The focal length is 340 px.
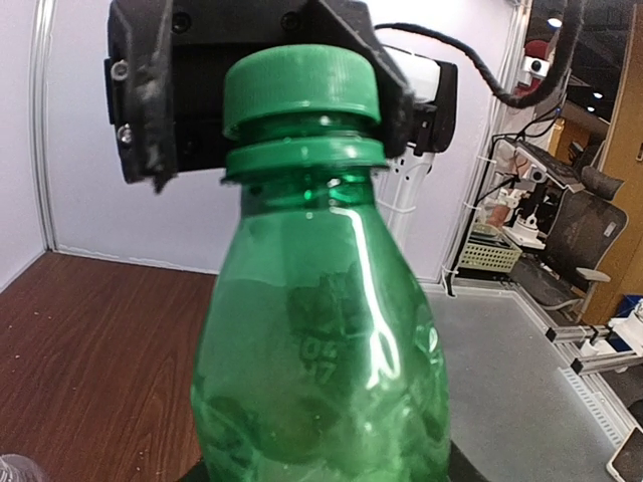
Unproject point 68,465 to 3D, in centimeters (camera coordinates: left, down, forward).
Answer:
(30.7, 25.2, 25.8)

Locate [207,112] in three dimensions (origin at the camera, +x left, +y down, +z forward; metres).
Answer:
(0.046, -0.052, 0.114)

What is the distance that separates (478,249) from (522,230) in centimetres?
43.4

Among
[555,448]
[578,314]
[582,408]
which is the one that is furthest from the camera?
[578,314]

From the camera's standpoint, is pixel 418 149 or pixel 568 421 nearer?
pixel 418 149

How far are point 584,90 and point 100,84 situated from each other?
218.92 inches

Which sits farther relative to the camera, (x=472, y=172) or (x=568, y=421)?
(x=472, y=172)

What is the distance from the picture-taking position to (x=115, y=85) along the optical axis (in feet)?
0.28

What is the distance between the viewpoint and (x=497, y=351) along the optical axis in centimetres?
60.6

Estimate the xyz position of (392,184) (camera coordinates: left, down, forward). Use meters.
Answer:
(-0.086, -0.093, 0.456)

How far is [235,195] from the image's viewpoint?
0.68 m

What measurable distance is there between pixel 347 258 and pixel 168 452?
1.356 feet

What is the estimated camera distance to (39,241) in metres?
0.62

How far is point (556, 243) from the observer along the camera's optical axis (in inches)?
71.86

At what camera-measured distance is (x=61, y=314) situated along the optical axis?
46.9 centimetres

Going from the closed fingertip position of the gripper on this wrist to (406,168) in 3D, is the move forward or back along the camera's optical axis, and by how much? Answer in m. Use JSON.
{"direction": "forward", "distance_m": 0.342}

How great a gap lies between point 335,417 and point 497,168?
77.4 cm

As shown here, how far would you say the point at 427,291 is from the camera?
777mm

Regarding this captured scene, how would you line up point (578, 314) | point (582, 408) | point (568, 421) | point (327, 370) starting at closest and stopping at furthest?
point (327, 370) < point (568, 421) < point (582, 408) < point (578, 314)

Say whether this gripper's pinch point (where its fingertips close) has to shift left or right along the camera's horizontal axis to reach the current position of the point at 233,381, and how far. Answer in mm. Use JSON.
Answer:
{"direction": "left", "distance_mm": 17}

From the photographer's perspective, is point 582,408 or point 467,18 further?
point 467,18

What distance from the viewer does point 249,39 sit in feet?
0.34

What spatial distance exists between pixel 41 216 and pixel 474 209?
1.05 metres

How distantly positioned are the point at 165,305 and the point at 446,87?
57.7 centimetres

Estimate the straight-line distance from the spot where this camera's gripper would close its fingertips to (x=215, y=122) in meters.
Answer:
0.11

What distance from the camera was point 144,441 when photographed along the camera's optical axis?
0.33 metres

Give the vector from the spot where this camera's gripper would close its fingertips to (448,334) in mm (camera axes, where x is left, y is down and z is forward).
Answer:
(-237, 115, 544)
